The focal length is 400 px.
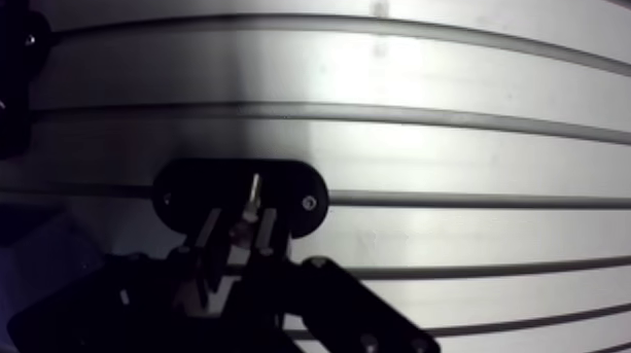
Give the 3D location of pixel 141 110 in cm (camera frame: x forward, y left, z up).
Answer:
(22.1, 10.6, 4.1)

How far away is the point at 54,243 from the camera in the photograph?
0.208 m

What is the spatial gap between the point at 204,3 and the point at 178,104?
0.201ft

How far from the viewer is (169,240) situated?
0.238 m

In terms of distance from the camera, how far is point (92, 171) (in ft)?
0.739

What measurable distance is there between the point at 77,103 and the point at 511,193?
28.2cm

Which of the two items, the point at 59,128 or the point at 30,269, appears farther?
the point at 59,128

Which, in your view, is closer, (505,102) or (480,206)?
(505,102)

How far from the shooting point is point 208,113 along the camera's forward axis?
0.222 m

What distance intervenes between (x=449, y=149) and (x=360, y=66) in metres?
0.071

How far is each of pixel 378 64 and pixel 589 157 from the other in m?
0.163

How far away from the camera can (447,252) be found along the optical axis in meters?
0.241

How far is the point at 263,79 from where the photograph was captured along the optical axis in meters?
0.213

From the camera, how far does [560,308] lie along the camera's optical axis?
0.257 metres

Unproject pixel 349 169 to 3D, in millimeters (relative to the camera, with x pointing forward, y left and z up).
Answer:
(227, -19, 4)

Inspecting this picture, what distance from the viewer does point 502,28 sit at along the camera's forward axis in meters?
0.205

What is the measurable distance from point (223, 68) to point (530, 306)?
269mm

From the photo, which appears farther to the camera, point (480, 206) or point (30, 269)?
point (480, 206)

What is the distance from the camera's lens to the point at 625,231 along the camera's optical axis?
0.791 ft

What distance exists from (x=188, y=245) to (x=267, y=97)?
0.102 m

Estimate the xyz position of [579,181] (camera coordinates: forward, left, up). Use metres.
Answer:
(0.230, -0.183, -0.002)
